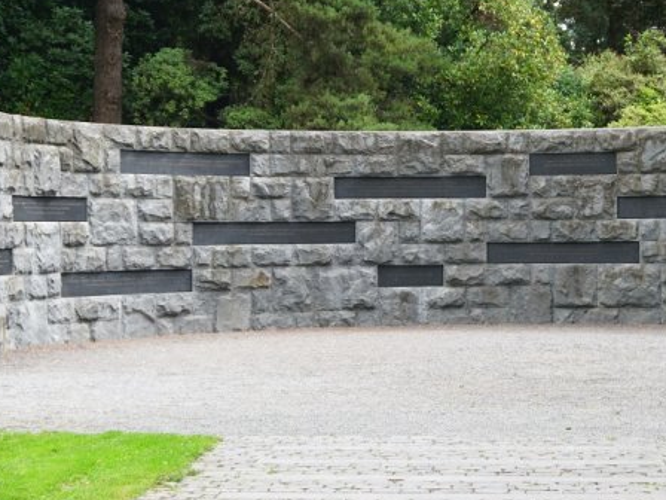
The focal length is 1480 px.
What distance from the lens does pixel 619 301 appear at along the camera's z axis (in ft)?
54.6

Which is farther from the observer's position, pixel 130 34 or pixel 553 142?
pixel 130 34

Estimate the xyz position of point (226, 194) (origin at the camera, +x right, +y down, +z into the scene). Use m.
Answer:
(-1.16, -0.61, 16.36)

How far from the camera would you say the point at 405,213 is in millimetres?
16921

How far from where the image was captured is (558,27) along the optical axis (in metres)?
28.0

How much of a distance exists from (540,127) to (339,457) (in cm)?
1486

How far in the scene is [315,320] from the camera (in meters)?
16.7

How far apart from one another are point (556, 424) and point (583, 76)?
1456 cm

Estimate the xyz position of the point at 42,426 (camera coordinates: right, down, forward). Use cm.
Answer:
(-174, 106, 901)

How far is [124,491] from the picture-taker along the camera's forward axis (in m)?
7.08

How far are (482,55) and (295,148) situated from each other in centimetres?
661

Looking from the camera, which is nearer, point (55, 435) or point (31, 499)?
point (31, 499)

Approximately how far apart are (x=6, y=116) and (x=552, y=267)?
20.8ft

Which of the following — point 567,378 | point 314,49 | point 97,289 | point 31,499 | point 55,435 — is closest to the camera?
point 31,499

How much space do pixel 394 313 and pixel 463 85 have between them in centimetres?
671

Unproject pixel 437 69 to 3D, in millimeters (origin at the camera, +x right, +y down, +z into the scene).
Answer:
(1599, -2753, 22495)

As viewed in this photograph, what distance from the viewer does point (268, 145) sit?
1659 cm

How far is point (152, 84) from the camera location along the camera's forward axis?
79.5 feet

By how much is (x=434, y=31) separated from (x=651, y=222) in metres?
7.98

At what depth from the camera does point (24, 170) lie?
14361 millimetres

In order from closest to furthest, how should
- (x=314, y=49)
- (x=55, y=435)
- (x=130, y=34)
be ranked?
(x=55, y=435), (x=314, y=49), (x=130, y=34)

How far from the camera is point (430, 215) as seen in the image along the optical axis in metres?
16.9
